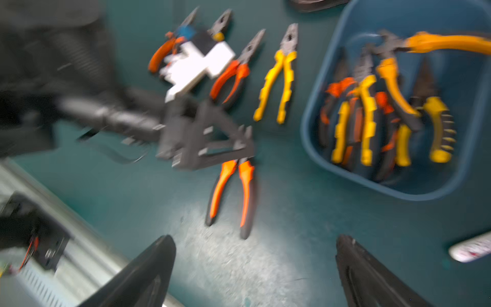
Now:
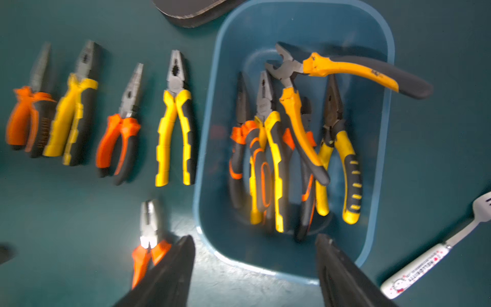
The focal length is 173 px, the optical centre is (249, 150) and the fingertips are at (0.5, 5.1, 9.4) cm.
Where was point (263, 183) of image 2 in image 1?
[357, 123]
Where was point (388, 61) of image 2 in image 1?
out of view
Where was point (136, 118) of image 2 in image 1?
[248, 66]
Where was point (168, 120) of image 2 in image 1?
[276, 71]
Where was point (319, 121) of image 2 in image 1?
[408, 93]
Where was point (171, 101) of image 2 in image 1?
[281, 58]
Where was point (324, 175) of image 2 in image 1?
[417, 122]
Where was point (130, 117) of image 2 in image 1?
[245, 64]
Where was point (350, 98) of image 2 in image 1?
[442, 79]
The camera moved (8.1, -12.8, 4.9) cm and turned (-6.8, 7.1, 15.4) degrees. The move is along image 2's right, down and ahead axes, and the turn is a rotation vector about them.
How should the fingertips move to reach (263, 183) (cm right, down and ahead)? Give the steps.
In image 1: (357, 123)
Lens distortion: small
Without the rotation = (357, 123) rotated by (6.8, -7.1, -15.4) degrees = (319, 80)
Disparity in y = 80 − 183 = -103 px
Pixels from centre = 80 − 150 = -70 px
Depth = (focal length × move down − pixels from centre × move ahead) ÷ disparity = (173 × (-12.8) − (-70) × 4.9) ÷ (-103) = (-2214.4 − (-343)) ÷ (-103) = -1871.4 ÷ (-103) = 18.2 cm
Right of the camera ≈ 1.4 cm
Down from the camera ≈ 3.2 cm
From the fingertips = (right, down, depth) − fingertips = (1.4, 3.2, 18.2) − (0.5, 5.1, 9.4) = (0.9, -1.9, 8.8) cm
Between the fingers? no
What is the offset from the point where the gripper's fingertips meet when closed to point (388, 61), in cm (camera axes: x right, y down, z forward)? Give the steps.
In image 1: out of view, so can't triangulate
Depth by eye ≈ 15.6 cm
Right of the camera ≈ 12.6 cm
Down from the camera ≈ -7.5 cm
From the fingertips = (right, down, depth) − fingertips = (12.6, -7.5, 15.6) − (0.5, 5.1, 9.4) = (12.1, -12.6, 6.2) cm
Between the fingers? no
